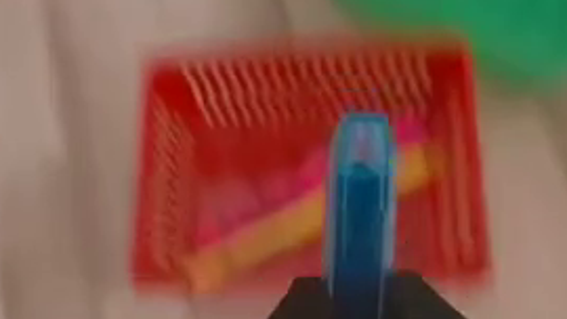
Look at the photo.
For the point at (383, 89) and the point at (30, 84), which is farther from the camera? -> Farther: the point at (30, 84)
camera to the point at (17, 208) distance pls
Answer in cm. -> It's roughly 36.7 centimeters from the lens.
Depth of the point at (353, 181) from the viewer? Answer in cm. -> Looks like 9.7 centimeters.
For this image, determine the depth of the point at (127, 47). Answer in cm. -> About 39.4 centimeters from the camera.
Depth of the point at (498, 156) from the viewer? Answer in cm. -> Close to 34.9 centimeters.
How far is the point at (555, 301) from me, looking through this camera? Answer in cm. -> The depth is 32.2 centimeters.
distance from the point at (353, 181) to the point at (17, 208)? Answer in cm. -> About 31.1 centimeters, straight-line.
